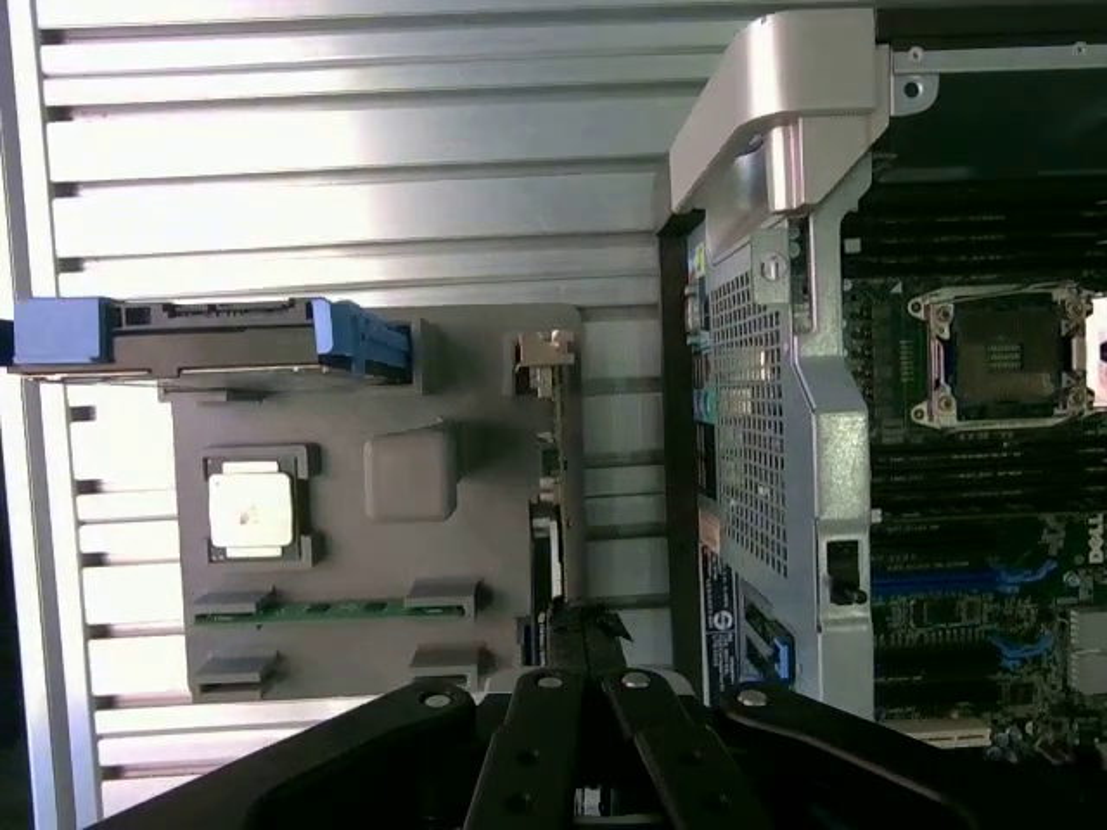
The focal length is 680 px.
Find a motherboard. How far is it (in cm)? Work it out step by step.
Location: (974, 284)
Opposite edges: (974, 182), (974, 746)
Apparent size = 746 − 182 = 564 px
True size ≈ 29.3 cm
Depth = focal length × true size ÷ apparent size = 680 × 29.3 ÷ 564 = 35.3 cm
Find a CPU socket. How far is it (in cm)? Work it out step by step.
Location: (1005, 344)
Opposite edges: (928, 358), (1086, 356)
Apparent size = √((1086 − 928)² + (358 − 356)²) = 158 px
True size ≈ 8.2 cm
Depth = focal length × true size ÷ apparent size = 680 × 8.2 ÷ 158 = 35.3 cm
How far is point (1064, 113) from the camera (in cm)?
24.9
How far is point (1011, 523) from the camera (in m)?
0.358
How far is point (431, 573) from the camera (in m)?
0.369
